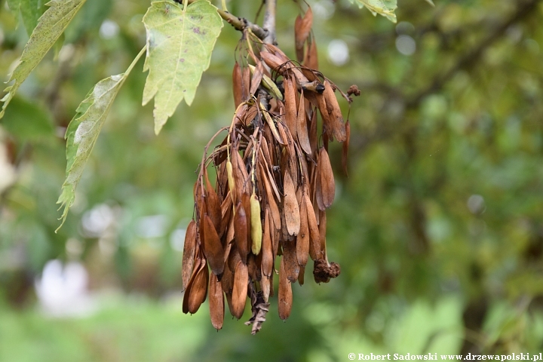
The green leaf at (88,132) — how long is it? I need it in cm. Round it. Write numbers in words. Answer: ten centimetres
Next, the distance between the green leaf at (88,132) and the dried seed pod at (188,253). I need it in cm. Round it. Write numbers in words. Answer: eight centimetres
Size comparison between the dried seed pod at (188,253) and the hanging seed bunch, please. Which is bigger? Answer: the hanging seed bunch
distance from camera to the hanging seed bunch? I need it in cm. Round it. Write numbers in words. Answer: forty-two centimetres
